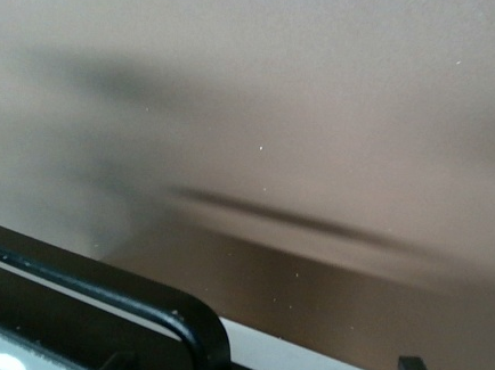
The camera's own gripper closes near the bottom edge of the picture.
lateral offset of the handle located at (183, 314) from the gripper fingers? left 2.8 cm
